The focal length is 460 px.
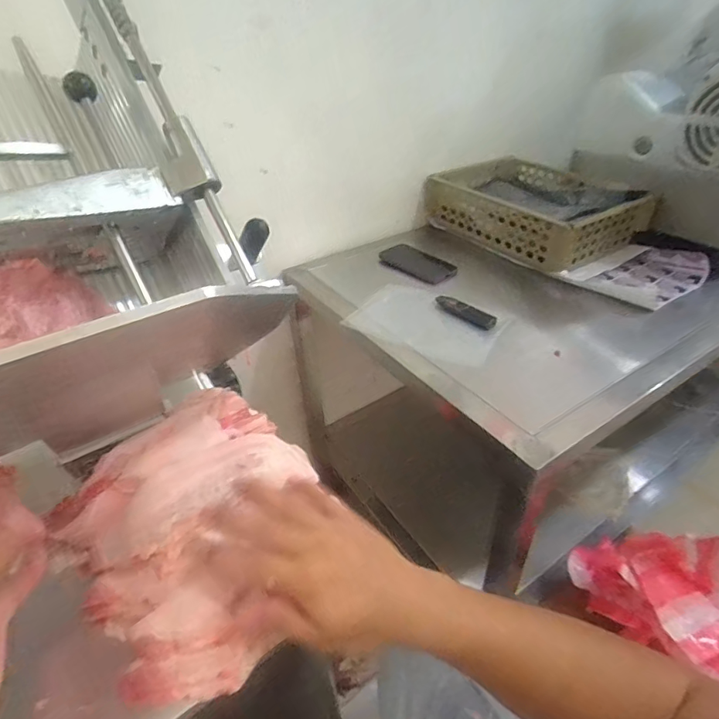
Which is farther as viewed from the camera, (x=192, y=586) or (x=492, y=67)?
(x=492, y=67)

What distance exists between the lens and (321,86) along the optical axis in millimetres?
907

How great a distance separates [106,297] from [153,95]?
0.201 meters

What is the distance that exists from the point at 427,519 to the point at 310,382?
44.1cm

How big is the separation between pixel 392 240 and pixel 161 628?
3.451 ft

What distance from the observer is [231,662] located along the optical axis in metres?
0.345

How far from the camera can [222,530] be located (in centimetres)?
36.7

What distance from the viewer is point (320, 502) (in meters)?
0.395

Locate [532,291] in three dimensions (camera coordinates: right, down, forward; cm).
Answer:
(43.5, -17.0, 117.0)

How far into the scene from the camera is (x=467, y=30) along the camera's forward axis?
1.284m

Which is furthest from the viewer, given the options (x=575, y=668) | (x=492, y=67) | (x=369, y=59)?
(x=492, y=67)

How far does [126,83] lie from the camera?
0.463 metres

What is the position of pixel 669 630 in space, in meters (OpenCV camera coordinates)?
(0.496, 0.434, 0.745)

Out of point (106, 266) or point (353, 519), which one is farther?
point (106, 266)

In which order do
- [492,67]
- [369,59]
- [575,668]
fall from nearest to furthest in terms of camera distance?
1. [575,668]
2. [369,59]
3. [492,67]

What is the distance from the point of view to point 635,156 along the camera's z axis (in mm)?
1091

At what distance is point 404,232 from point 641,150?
56.4cm

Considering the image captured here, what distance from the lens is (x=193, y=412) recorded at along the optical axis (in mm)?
475

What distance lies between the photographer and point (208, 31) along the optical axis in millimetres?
776

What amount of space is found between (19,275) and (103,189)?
0.349 ft

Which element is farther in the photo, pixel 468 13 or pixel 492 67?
pixel 492 67

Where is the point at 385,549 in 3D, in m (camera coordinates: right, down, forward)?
(0.021, 0.157, 0.384)

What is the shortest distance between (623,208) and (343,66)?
2.082 feet
